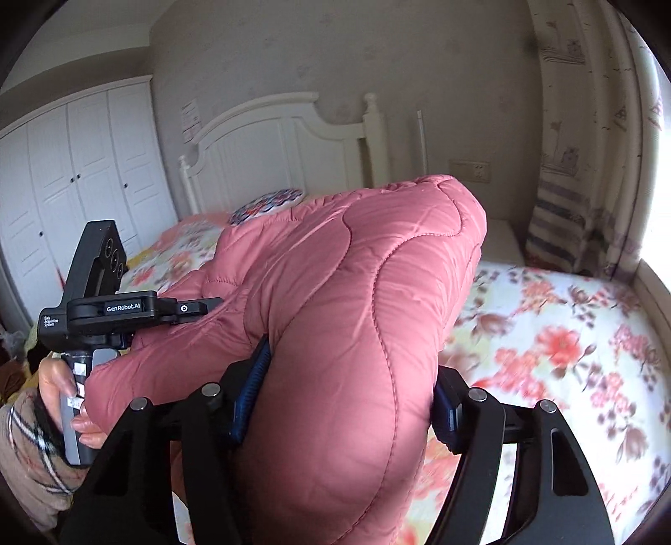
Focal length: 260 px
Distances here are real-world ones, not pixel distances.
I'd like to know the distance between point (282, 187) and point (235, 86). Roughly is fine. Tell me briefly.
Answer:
My estimate is 753 millimetres.
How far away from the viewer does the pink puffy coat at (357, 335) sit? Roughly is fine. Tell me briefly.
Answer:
The pink puffy coat at (357, 335) sits about 83 millimetres away.
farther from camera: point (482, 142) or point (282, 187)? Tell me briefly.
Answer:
It's point (282, 187).
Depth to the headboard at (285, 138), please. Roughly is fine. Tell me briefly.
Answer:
It's roughly 1189 millimetres from the lens.
